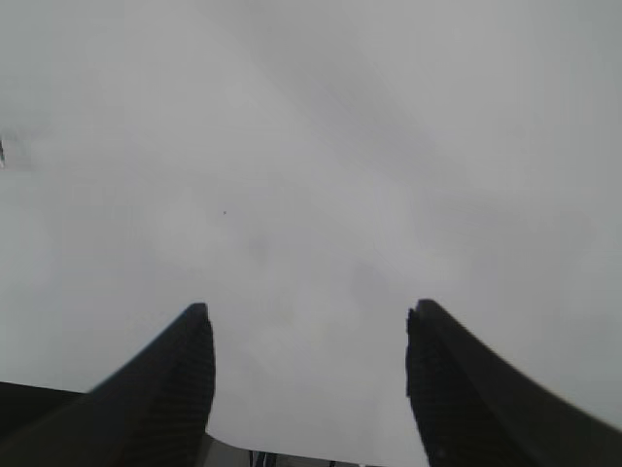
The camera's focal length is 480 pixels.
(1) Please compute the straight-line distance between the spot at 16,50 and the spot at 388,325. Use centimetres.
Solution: Approximately 24.2 cm.
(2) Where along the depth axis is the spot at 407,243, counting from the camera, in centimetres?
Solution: Approximately 26.0 cm.
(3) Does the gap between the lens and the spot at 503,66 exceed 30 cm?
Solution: No.
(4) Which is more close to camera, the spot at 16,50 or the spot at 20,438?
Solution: The spot at 20,438.
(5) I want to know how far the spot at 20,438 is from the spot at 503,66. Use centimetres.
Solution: Approximately 23.9 cm.
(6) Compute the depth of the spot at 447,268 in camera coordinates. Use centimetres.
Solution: Approximately 26.3 cm.
